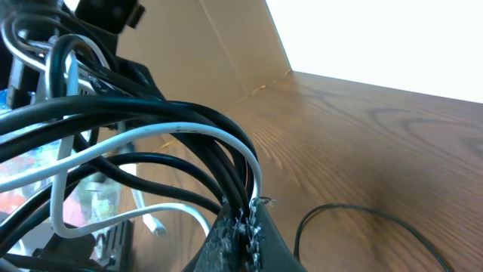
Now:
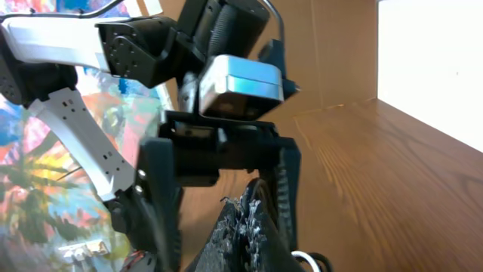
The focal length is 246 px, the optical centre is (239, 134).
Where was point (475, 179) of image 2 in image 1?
[380, 109]
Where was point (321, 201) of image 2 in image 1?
[265, 179]
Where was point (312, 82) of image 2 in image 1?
[230, 74]
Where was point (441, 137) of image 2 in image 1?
[349, 85]
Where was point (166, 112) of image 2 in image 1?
moved
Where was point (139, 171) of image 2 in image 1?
moved
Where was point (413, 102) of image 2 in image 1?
[319, 63]
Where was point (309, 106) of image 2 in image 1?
[235, 97]
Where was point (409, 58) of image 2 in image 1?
[301, 25]
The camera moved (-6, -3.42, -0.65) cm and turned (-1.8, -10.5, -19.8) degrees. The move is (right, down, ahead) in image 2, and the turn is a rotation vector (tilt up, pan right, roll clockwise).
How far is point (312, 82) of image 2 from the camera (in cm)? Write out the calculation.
Match in image 1: (230, 74)
Lens distortion: small
Without the rotation = (230, 74) rotated by (1.8, 10.5, 19.8) degrees = (297, 73)
Shift in x = 297 - 312 = -15 px
Pixels from centre = 297 - 239 = 58 px
Depth = (focal length * move right - pixels from centre * move ahead) / shift = (246 * (-6) - 58 * (-0.65)) / (-15) = (-1476 - (-37.7)) / (-15) = -1438.3 / (-15) = 95.9 cm
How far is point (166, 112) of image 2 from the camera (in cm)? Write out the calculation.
Match in image 1: it moved, so can't triangulate
Depth by eye ≈ 18.2 cm
